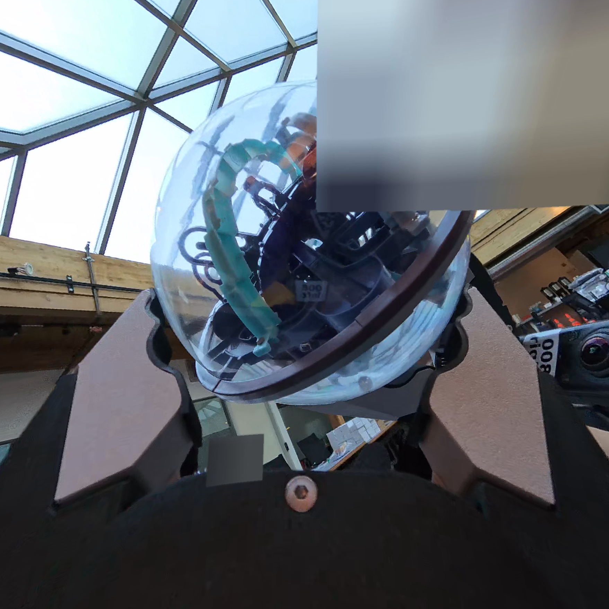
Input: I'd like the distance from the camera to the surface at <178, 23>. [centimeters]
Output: About 281 centimeters
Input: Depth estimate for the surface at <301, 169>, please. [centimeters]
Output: About 10 centimeters
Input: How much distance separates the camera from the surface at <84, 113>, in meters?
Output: About 2.94 meters
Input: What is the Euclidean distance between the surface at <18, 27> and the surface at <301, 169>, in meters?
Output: About 3.64 meters
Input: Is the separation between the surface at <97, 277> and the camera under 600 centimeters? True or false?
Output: True
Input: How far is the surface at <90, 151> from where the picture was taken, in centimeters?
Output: About 311 centimeters
